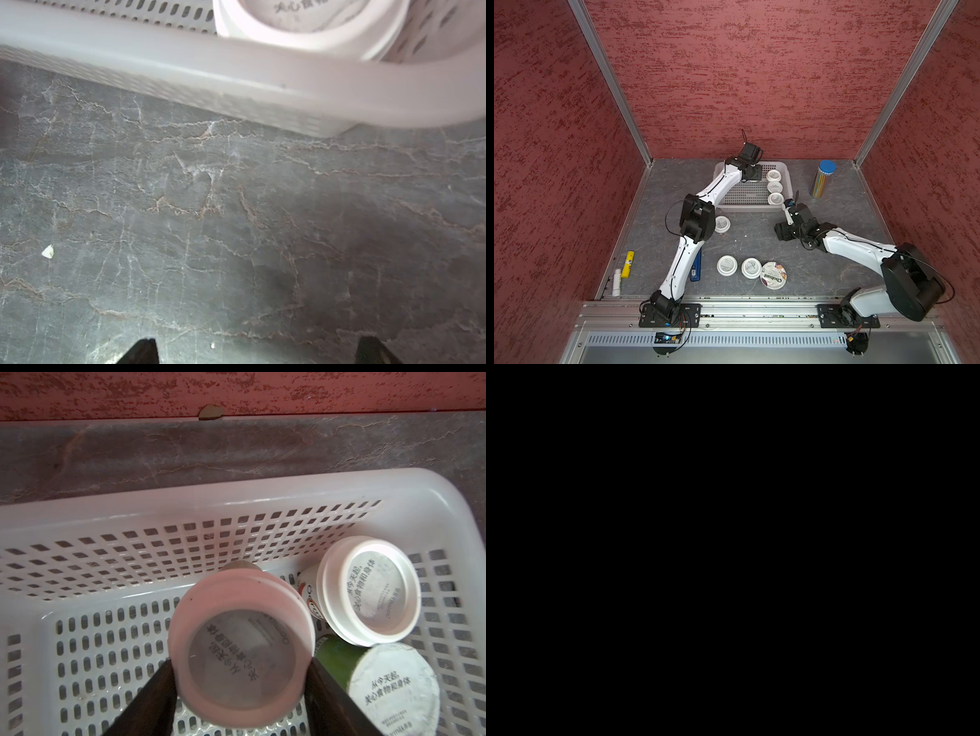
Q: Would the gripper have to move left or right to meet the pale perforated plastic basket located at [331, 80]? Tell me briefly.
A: Right, no doubt.
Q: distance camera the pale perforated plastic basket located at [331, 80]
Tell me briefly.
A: Approximately 2.4 inches.
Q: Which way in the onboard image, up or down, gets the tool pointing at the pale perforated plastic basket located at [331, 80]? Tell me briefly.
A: Shift up, then it points at the pale perforated plastic basket located at [331, 80].
